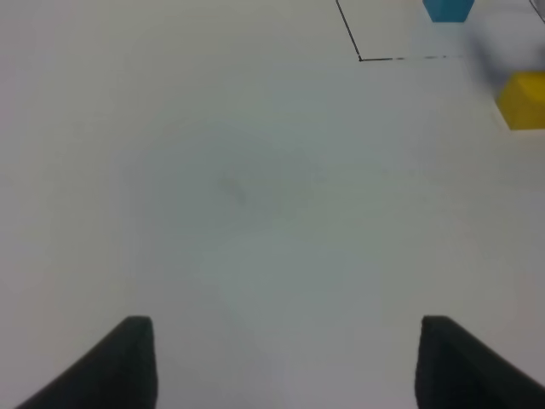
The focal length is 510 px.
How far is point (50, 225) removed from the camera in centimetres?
37.9

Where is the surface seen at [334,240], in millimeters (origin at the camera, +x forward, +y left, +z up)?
(398, -44, -25)

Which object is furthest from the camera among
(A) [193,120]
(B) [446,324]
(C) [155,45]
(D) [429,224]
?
(C) [155,45]

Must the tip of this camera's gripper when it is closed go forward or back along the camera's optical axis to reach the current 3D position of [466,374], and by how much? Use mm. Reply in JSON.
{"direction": "back", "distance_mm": 27}

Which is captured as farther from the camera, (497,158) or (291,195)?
(497,158)

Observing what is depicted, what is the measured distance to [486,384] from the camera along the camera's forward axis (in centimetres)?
9.0

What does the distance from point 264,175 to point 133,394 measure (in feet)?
1.079

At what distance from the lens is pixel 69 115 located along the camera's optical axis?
1.451 ft

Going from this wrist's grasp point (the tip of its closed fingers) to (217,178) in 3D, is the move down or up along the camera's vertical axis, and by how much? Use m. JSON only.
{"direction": "up", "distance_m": 0.054}

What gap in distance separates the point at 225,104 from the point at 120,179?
121 millimetres

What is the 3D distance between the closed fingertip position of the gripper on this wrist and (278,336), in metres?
0.233

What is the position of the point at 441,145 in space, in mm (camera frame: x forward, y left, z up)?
(470, -149, 56)

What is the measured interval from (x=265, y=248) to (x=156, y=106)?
17.2 cm

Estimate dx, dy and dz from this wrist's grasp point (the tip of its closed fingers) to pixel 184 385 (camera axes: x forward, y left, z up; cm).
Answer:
(20.0, 6.1, -8.1)

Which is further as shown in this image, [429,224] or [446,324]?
[429,224]

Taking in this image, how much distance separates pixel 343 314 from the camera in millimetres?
363

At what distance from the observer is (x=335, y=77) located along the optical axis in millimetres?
509

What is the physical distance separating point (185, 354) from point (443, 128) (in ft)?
1.014

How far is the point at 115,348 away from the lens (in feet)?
0.330

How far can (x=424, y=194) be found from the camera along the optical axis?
0.434 metres

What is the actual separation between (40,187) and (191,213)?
11.6 centimetres

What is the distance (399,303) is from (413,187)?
0.110m

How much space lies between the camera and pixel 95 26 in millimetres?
511

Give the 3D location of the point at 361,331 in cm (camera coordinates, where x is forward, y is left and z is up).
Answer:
(35.8, -5.8, -8.5)

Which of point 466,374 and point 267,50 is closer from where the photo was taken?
point 466,374

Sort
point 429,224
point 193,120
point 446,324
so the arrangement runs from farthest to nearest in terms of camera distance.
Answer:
point 193,120, point 429,224, point 446,324

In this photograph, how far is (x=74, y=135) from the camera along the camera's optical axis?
0.430m
